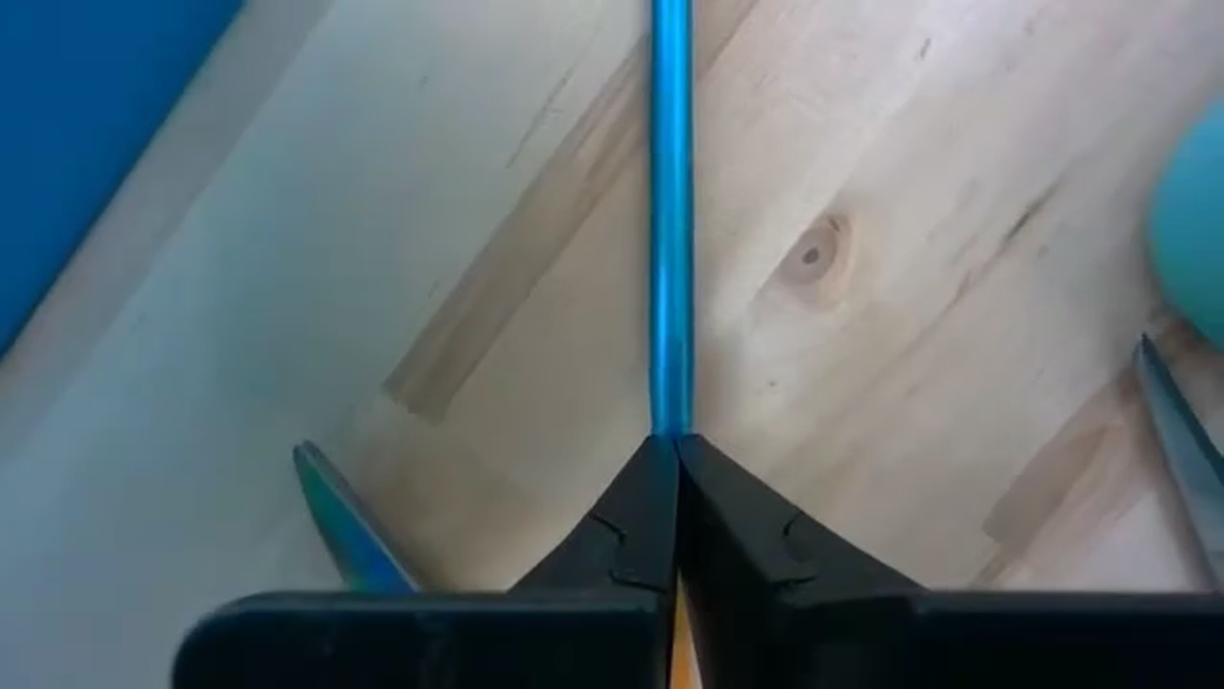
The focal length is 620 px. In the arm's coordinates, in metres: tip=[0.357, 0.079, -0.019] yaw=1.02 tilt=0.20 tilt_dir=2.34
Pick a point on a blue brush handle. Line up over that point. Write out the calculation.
Blue brush handle: at (668, 211)
Going straight down, the gripper lands at: (672, 452)
Error right in the picture ≈ -0.001 m
Error up in the picture ≈ 0.043 m
Picture right, in the arm's axes = (cos(yaw), sin(yaw)) = (cos(1.02), sin(1.02)) = (0.523, 0.852)
Picture up, in the arm's axes = (-sin(yaw), cos(yaw)) = (-0.852, 0.523)
Move = error right × picture right + error up × picture up = -0.001 × (0.523, 0.852) + 0.043 × (-0.852, 0.523) = (-0.037, 0.022) m
Goal = tip + move = (0.357, 0.079) + (-0.037, 0.022) = (0.320, 0.101) m
Distance to move = √((-0.037)² + 0.022²) = 0.043 m
Lined up to begin with (within 0.02 m)? 0.043 ≥ 0.02, so no
